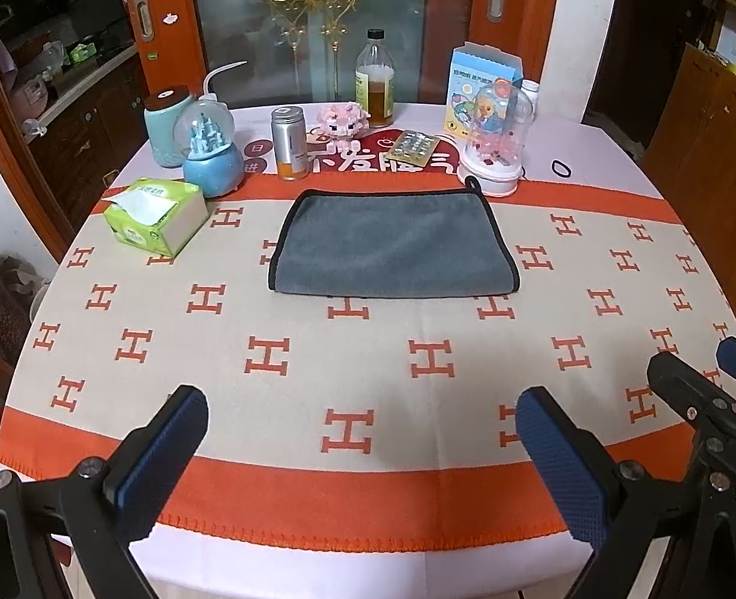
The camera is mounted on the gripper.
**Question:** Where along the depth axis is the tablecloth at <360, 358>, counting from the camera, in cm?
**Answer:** The depth is 38.3 cm.

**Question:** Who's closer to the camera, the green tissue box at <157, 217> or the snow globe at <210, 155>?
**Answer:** I'd say the green tissue box.

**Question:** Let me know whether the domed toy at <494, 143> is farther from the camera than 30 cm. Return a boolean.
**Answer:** true

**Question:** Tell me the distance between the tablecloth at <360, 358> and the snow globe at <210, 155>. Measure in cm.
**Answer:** My estimate is 37.2 cm.

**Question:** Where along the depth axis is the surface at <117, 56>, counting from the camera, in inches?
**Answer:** Its depth is about 49.5 in.

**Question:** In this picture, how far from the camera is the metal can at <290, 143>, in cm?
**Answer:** Roughly 51.2 cm from the viewpoint.

